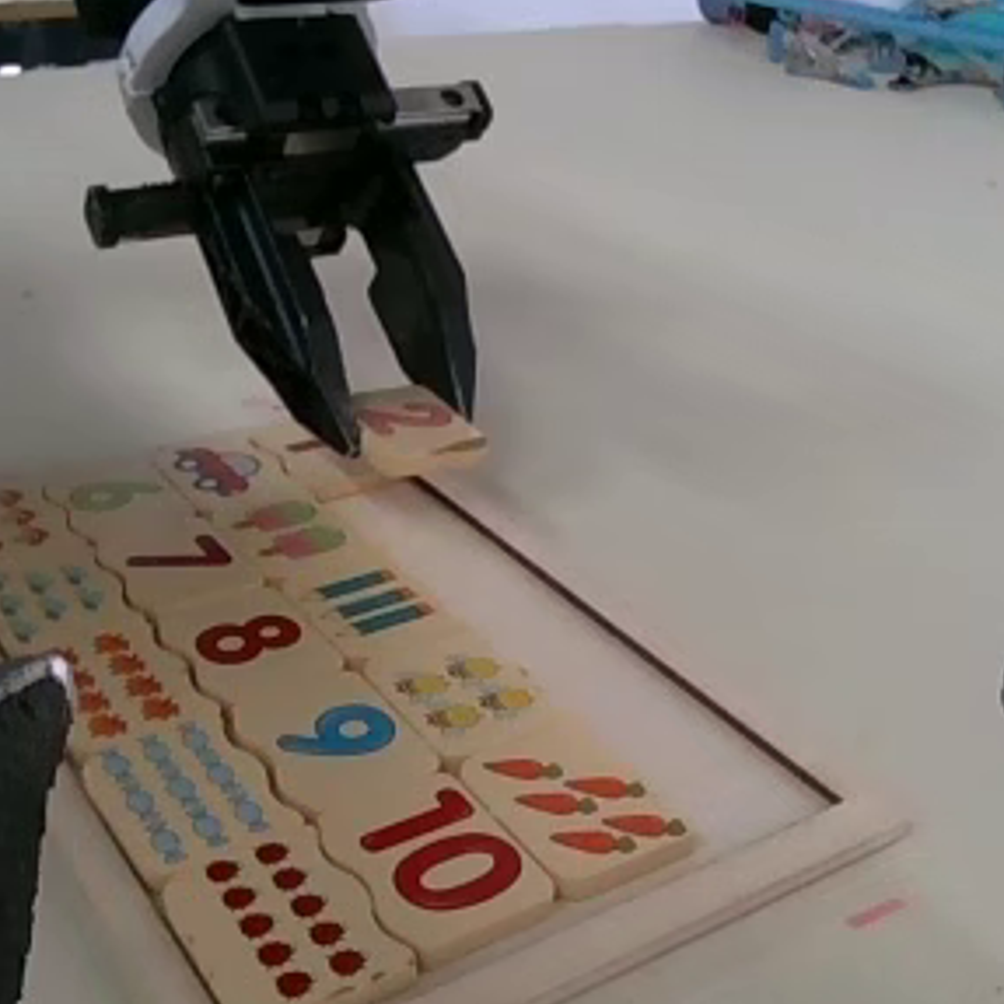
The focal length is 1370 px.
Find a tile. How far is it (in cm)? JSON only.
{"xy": [274, 921], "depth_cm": 20.8}
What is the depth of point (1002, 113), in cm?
72.0
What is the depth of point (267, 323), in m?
0.310
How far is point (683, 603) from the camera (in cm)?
29.6
